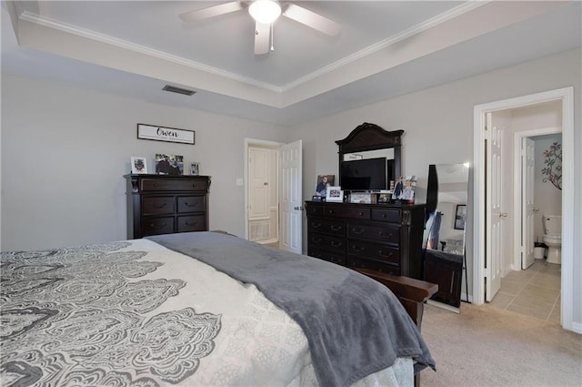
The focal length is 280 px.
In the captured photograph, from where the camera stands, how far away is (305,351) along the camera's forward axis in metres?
0.89

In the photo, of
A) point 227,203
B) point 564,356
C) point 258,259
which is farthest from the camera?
point 227,203

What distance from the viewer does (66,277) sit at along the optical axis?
132 cm

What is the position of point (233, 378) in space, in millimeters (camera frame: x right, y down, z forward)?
(-147, 469, 711)

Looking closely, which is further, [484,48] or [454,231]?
[454,231]

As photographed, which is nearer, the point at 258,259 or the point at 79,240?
the point at 258,259

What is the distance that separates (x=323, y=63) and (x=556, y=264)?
476 cm

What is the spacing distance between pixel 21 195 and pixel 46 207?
242 millimetres

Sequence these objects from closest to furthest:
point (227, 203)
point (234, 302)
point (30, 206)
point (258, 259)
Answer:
point (234, 302), point (258, 259), point (30, 206), point (227, 203)

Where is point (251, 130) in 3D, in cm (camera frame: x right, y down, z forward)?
(-67, -107, 475)

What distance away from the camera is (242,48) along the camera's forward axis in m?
2.87

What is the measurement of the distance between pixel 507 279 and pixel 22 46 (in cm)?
587

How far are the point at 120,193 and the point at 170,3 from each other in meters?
2.36

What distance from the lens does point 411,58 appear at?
2600mm

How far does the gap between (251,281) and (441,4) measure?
99.4 inches

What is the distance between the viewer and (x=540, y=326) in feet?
8.18

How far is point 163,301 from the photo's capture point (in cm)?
105

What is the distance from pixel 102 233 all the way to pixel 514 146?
5.58 metres

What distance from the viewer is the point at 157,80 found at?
3021 millimetres

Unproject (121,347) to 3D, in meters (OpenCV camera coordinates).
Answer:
(-0.45, 0.41, 0.74)

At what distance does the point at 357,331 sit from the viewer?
1061 millimetres

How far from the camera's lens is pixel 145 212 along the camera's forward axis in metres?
3.23
